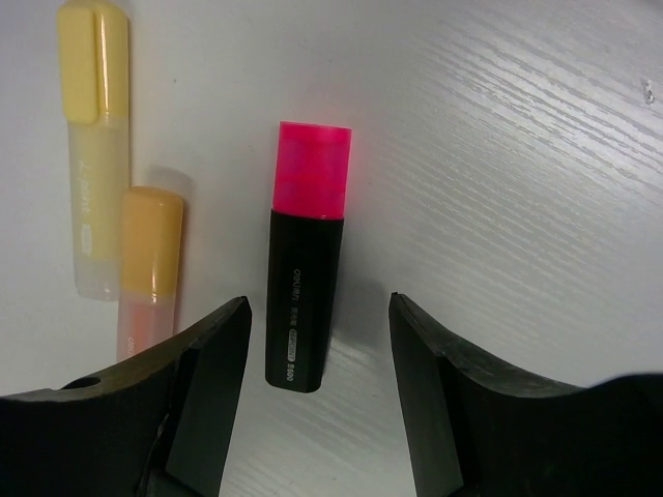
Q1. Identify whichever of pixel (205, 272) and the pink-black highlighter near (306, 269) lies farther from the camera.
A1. pixel (205, 272)

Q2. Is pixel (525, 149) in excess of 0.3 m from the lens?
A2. no

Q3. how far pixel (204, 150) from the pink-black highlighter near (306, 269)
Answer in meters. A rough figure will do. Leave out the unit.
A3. 0.06

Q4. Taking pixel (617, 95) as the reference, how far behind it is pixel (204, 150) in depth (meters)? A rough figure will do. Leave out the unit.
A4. 0.03

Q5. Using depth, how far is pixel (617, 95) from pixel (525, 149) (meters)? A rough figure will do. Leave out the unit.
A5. 0.03

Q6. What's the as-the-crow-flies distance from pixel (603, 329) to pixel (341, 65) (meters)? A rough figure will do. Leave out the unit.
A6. 0.14

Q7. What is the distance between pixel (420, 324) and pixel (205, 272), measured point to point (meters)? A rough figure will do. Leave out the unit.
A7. 0.10

